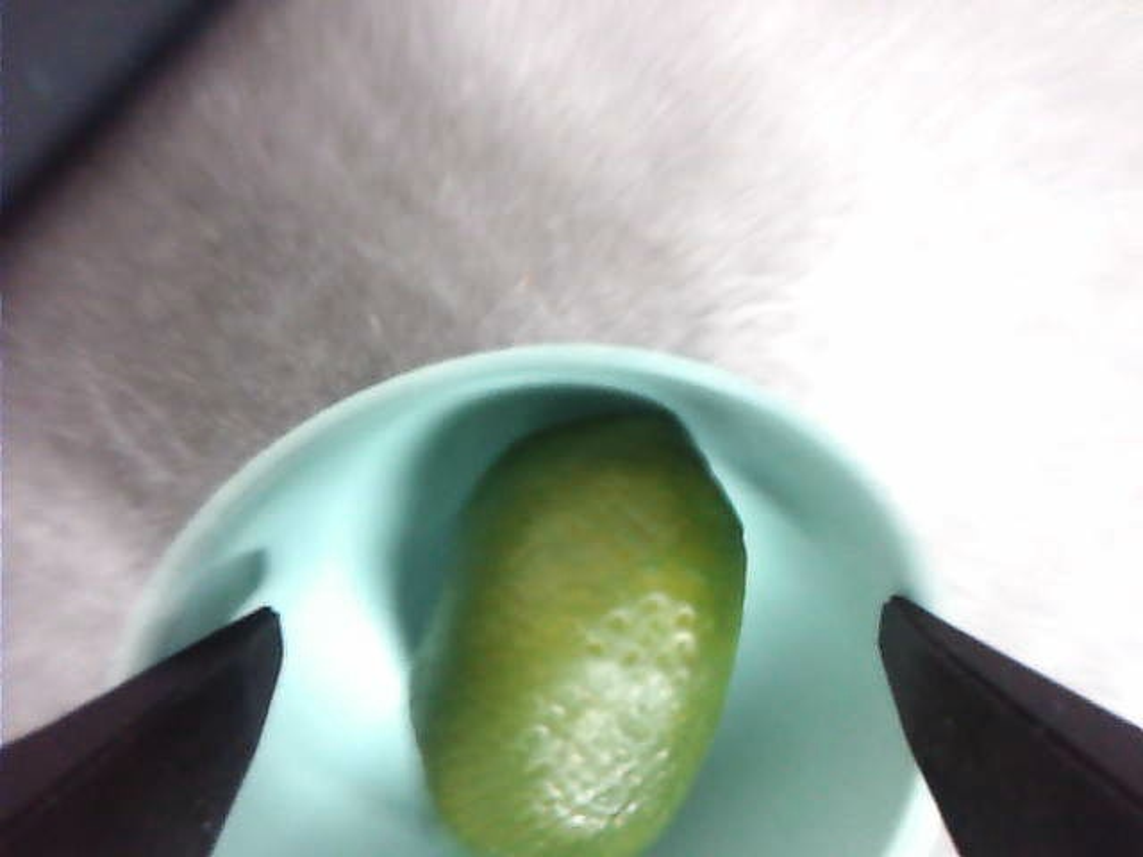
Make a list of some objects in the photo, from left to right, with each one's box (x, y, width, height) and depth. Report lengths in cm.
- black object: [0, 0, 225, 214]; 13.1 cm
- teal bowl: [118, 345, 816, 512]; 15.7 cm
- green avocado: [413, 412, 332, 445]; 12.1 cm

